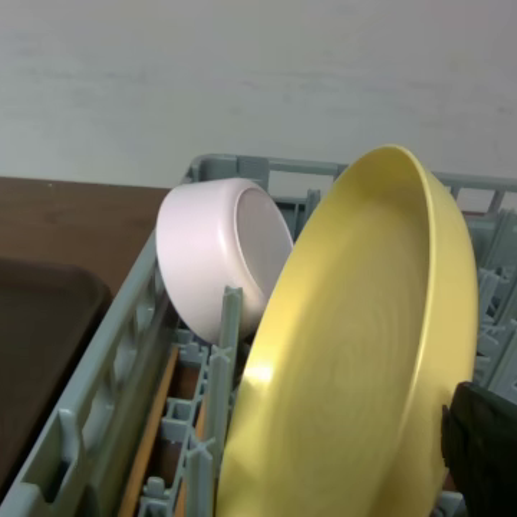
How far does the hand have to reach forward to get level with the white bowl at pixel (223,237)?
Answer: It's 7.4in.
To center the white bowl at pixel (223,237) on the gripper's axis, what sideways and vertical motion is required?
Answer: It's 0.3in right and 1.4in down.
